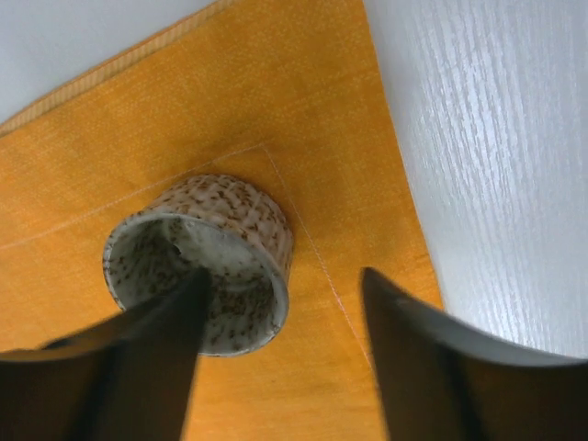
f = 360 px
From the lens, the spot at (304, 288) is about 17.2cm away.
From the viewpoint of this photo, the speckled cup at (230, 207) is 12.6cm away.
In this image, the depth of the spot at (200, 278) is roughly 13.1cm.
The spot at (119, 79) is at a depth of 13.2cm.
